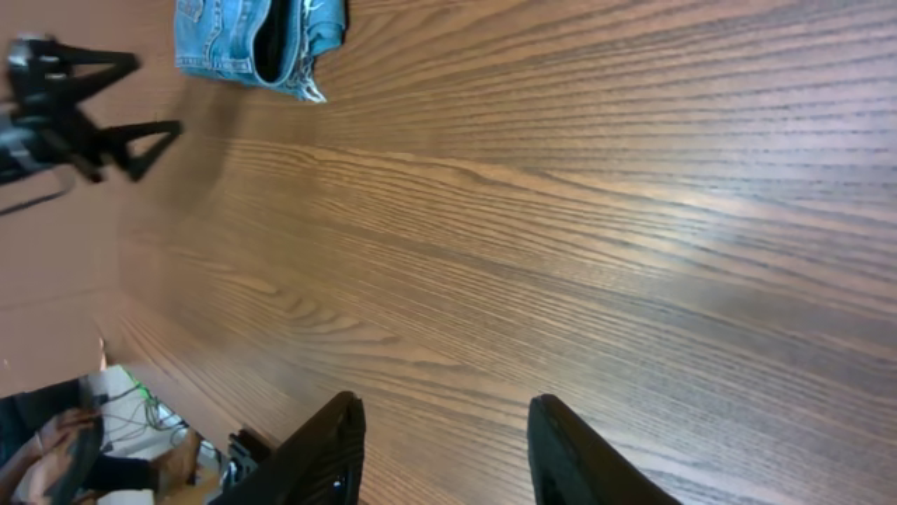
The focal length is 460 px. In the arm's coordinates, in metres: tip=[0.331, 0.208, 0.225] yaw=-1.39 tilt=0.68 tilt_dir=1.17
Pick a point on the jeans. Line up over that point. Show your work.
Jeans: at (259, 34)
Going straight down, the gripper lands at: (652, 282)
Error right in the picture: about -0.334 m
Error up in the picture: about 0.207 m
Picture right, in the arm's axes = (cos(yaw), sin(yaw)) = (cos(-1.39), sin(-1.39)) = (0.180, -0.984)
Picture up, in the arm's axes = (-sin(yaw), cos(yaw)) = (0.984, 0.180)
Move = error right * picture right + error up * picture up = -0.334 * (0.180, -0.984) + 0.207 * (0.984, 0.180) = (0.144, 0.366) m
Target = tip + move = (0.331, 0.208) + (0.144, 0.366) = (0.475, 0.574) m
Length of the move = sqrt(0.144^2 + 0.366^2) = 0.393 m
Lined up already (within 0.02 m)? 0.393 >= 0.02, so no
